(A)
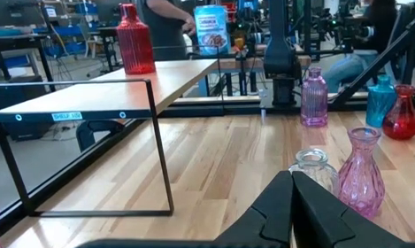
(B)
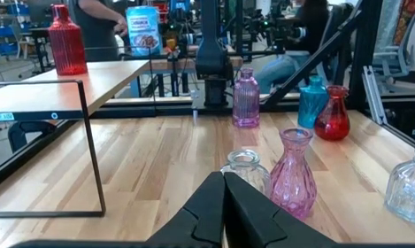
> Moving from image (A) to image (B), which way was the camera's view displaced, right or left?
Right.
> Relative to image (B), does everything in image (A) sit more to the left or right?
Right.
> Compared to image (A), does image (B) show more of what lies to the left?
No.
